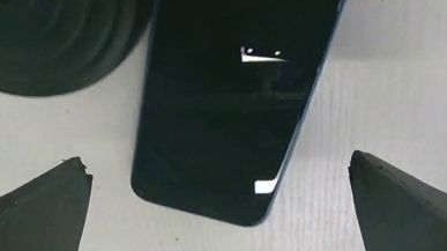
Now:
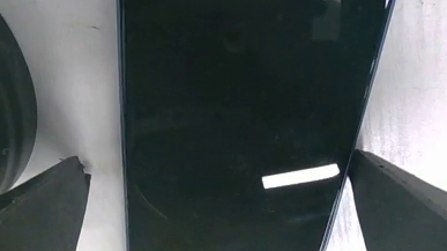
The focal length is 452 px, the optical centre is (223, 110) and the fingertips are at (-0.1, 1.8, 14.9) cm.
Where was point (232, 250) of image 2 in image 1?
[213, 162]
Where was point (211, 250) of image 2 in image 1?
[198, 160]
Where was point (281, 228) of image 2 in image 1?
[253, 148]
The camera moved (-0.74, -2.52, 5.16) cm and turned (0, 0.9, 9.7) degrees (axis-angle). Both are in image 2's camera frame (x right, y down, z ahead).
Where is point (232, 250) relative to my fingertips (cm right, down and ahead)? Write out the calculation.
Match in image 1: (213, 162)
Lens distortion: small
Without the rotation = (213, 162) rotated by (0, -0.9, -9.7) degrees = (215, 164)
Parallax in y = 164 - 250 = -86 px
Pixels from centre = 164 - 110 = 54 px
Depth = (focal length * move down - pixels from centre * move ahead) / parallax = (452 * (-2.52) - 54 * 5.16) / (-86) = (-1139.04 - 278.64) / (-86) = -1417.68 / (-86) = 16.5 cm
Right of the camera = (x - centre x) * depth / focal length = (232 - 223) * 16.5 / 452 = 0.3 cm
Down from the camera = (y - centre y) * depth / focal length = (250 - 110) * 16.5 / 452 = 5.1 cm
Offset = (right, down, depth) - fingertips = (0.3, 5.1, 16.5) - (-0.1, 1.8, 14.9) = (0.4, 3.3, 1.6) cm
Between the fingers? no
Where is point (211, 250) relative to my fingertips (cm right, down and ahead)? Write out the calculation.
Match in image 1: (198, 160)
Lens distortion: small
Without the rotation = (198, 160) rotated by (0, -0.9, -9.7) degrees = (200, 164)
Parallax in y = 164 - 250 = -86 px
Pixels from centre = 164 - 110 = 54 px
Depth = (focal length * move down - pixels from centre * move ahead) / parallax = (452 * (-2.52) - 54 * 5.16) / (-86) = (-1139.04 - 278.64) / (-86) = -1417.68 / (-86) = 16.5 cm
Right of the camera = (x - centre x) * depth / focal length = (211 - 223) * 16.5 / 452 = -0.4 cm
Down from the camera = (y - centre y) * depth / focal length = (250 - 110) * 16.5 / 452 = 5.1 cm
Offset = (right, down, depth) - fingertips = (-0.4, 5.1, 16.5) - (-0.1, 1.8, 14.9) = (-0.3, 3.3, 1.6) cm
Between the fingers? no
